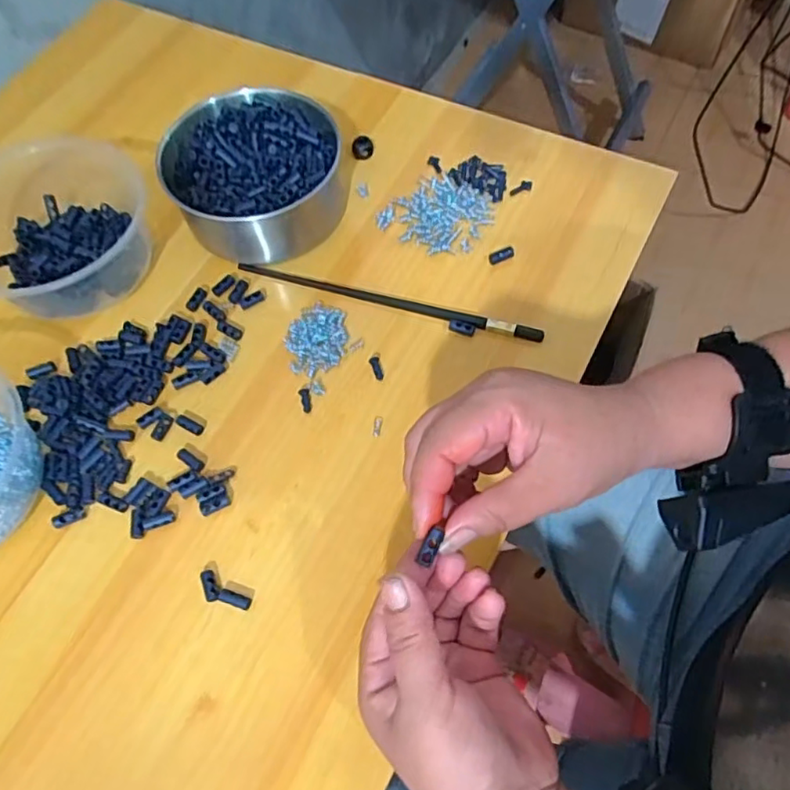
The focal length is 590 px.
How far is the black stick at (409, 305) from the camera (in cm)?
42.4
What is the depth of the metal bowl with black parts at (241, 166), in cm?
44.2
